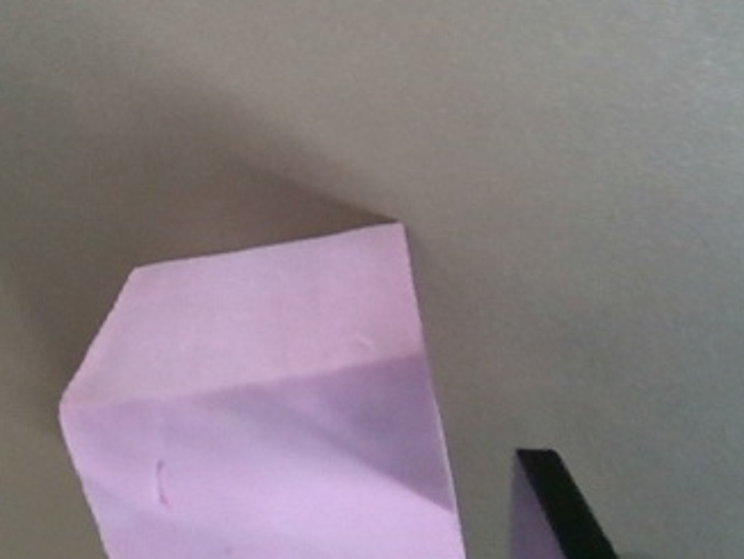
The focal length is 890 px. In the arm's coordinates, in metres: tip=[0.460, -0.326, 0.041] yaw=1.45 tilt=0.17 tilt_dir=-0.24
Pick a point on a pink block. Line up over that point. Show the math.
Pink block: pixel (247, 411)
Going straight down, the gripper lands at: (252, 492)
Offset right in the picture: about 0.002 m
Offset up in the picture: about 0.026 m
Picture right, in the arm's axes = (cos(yaw), sin(yaw)) = (cos(1.45), sin(1.45)) = (0.121, 0.993)
Picture up, in the arm's axes = (-sin(yaw), cos(yaw)) = (-0.993, 0.121)
Move = offset right * picture right + offset up * picture up = 0.002 * (0.121, 0.993) + 0.026 * (-0.993, 0.121) = (-0.026, 0.005) m
Target = tip + move = (0.460, -0.326) + (-0.026, 0.005) = (0.434, -0.321) m
Length of the move = sqrt((-0.026)^2 + 0.005^2) = 0.026 m
Lined up before moving (within 0.02 m)? 0.026 >= 0.02, so no
